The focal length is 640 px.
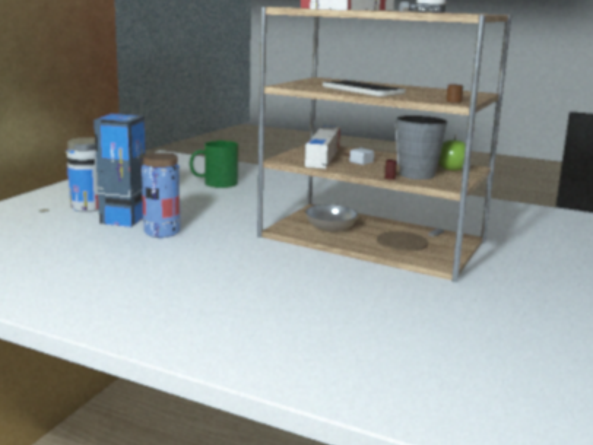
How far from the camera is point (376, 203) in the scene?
4.661ft

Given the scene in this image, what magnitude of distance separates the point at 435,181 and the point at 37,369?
1.26m

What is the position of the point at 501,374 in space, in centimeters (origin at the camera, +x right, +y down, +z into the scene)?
(24.8, 18.3, 79.0)

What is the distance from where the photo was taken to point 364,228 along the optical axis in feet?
4.04

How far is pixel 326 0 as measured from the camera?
1.03 m

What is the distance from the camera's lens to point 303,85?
1144mm

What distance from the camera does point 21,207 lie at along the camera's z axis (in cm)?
131.6

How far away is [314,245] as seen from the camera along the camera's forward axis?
3.769 ft

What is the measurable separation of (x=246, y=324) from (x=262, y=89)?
1.416 ft

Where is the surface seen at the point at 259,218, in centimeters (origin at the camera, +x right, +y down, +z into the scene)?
(-6.9, -0.9, 118.4)

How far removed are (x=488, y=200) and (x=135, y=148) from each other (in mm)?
667

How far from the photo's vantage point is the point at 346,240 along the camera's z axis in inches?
46.10

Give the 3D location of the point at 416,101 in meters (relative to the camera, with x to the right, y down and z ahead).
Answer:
(0.190, -0.191, 0.997)

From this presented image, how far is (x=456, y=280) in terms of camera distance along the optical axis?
1.04 metres

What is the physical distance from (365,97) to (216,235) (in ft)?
1.28

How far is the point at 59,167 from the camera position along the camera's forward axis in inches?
66.61
